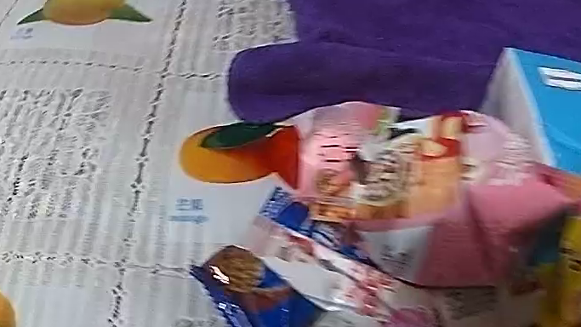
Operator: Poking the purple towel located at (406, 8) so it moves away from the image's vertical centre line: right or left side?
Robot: Left.
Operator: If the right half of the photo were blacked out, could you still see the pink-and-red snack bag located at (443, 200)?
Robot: No.
